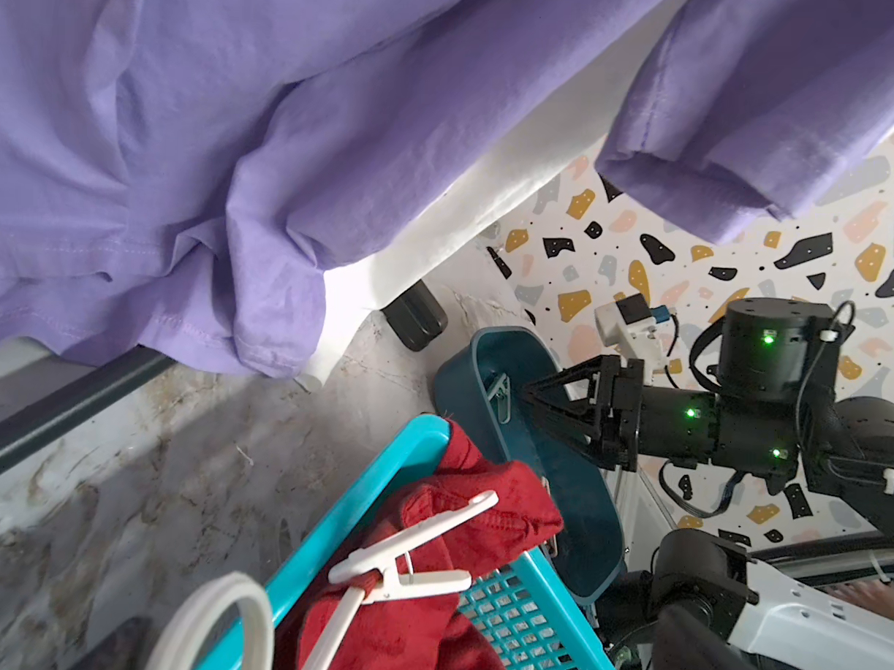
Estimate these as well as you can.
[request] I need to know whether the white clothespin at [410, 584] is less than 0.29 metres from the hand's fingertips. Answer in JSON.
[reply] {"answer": true}
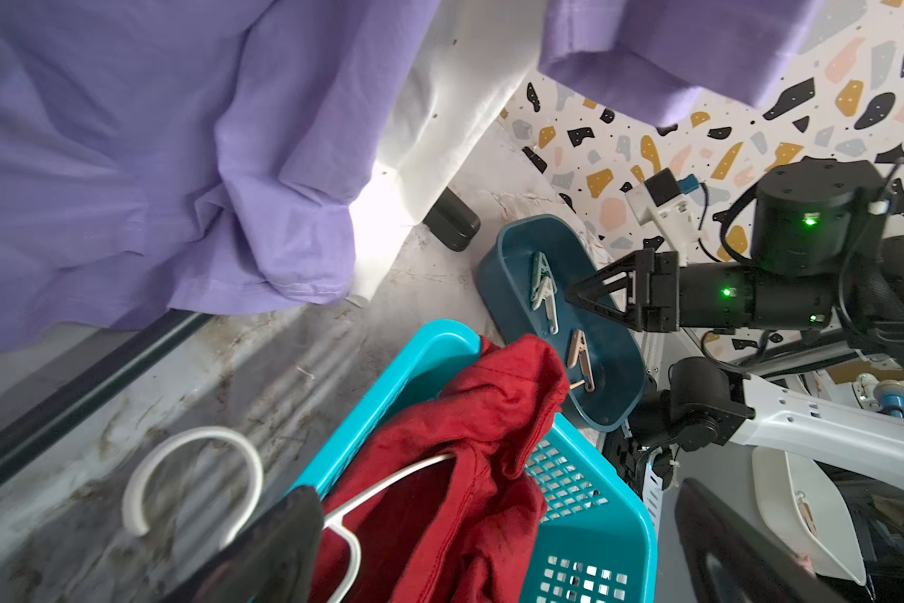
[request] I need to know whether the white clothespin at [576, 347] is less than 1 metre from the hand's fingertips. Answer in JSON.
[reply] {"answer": true}
